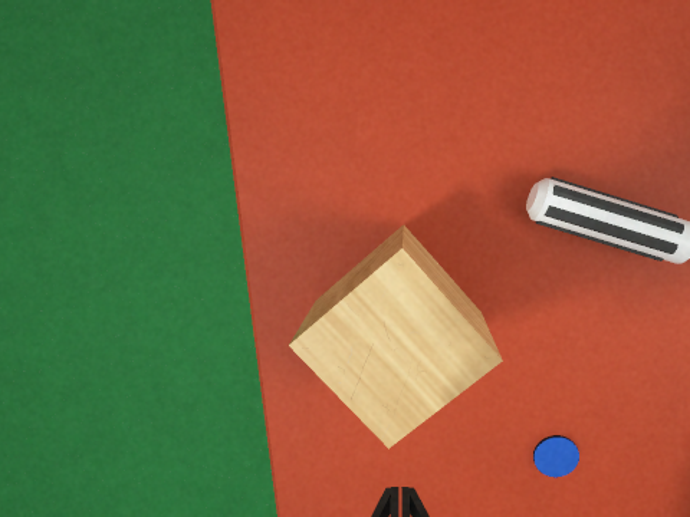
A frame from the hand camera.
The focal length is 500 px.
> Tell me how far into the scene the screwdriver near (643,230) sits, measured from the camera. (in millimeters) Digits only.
184
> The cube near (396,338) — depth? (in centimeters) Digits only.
17.0
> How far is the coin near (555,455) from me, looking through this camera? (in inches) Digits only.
8.9
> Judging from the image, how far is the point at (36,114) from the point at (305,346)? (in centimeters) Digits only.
117.5
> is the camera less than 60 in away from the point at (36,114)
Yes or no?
yes
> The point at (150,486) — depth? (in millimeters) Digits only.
1282
